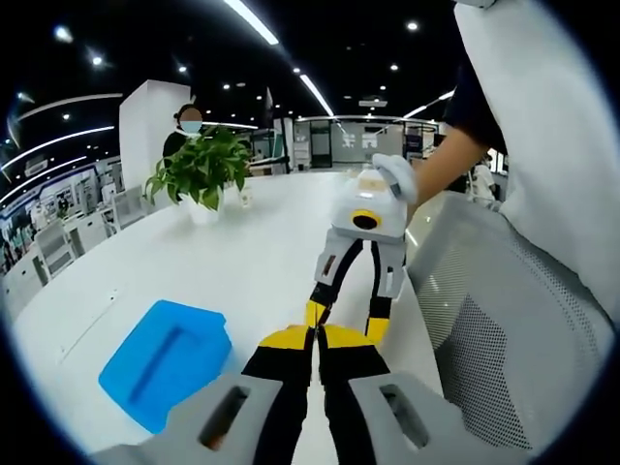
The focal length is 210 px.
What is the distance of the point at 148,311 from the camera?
0.193 metres

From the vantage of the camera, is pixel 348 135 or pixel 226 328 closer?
pixel 226 328

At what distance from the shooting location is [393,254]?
20.4 centimetres

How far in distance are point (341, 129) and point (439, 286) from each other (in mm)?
5819

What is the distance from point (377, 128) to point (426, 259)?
19.176ft

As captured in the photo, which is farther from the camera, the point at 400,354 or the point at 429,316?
the point at 429,316

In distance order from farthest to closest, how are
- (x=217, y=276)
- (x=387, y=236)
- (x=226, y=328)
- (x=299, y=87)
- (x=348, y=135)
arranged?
(x=348, y=135), (x=299, y=87), (x=217, y=276), (x=226, y=328), (x=387, y=236)

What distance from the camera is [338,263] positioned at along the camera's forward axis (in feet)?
0.719

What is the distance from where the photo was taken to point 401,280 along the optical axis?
7.63 inches

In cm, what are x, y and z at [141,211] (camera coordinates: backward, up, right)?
(-188.6, 27.3, -216.9)

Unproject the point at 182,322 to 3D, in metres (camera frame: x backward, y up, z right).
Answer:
(-0.223, -0.124, -0.184)

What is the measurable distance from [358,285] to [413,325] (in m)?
0.120

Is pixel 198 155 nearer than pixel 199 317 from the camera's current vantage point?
No

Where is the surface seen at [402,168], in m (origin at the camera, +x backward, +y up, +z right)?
(-0.169, 0.060, 0.081)

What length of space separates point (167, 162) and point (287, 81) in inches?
165.44

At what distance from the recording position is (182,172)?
52.6cm

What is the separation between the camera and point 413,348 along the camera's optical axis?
0.659 feet

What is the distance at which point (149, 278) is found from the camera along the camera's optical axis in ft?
1.144

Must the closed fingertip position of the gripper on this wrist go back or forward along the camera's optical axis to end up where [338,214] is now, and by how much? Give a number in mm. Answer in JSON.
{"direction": "forward", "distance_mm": 75}

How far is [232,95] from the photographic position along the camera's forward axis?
356.0 centimetres

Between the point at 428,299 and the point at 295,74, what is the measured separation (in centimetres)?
445.0

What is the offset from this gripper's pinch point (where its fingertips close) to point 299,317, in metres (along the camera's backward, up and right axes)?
(-0.156, -0.060, -0.024)

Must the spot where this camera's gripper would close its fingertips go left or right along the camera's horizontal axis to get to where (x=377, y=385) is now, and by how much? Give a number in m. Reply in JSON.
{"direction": "right", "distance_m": 0.017}

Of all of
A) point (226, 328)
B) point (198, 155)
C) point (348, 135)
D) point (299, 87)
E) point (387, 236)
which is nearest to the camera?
point (387, 236)

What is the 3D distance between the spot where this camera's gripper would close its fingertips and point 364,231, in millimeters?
111

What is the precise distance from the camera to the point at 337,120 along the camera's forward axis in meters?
5.149

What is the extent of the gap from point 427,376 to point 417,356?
31 millimetres
